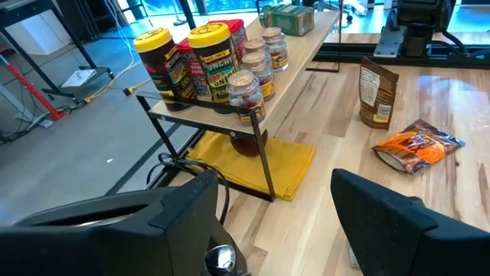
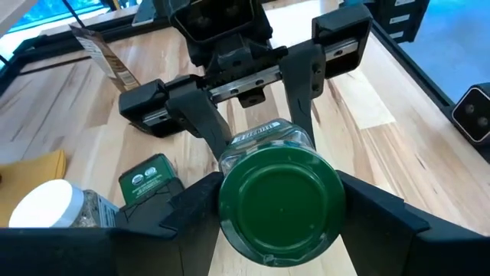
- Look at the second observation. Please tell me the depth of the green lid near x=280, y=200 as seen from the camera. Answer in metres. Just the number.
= 0.09
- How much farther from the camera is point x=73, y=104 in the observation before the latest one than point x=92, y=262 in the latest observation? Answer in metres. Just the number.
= 2.54
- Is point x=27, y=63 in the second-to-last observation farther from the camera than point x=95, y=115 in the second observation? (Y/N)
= Y
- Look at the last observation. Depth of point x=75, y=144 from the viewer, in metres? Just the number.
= 0.37
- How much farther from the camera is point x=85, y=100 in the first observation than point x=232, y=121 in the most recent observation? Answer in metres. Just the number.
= 2.23
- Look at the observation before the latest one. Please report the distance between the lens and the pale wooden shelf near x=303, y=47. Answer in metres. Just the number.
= 0.44
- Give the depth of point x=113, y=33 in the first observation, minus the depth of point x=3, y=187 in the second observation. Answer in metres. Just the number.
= 3.58
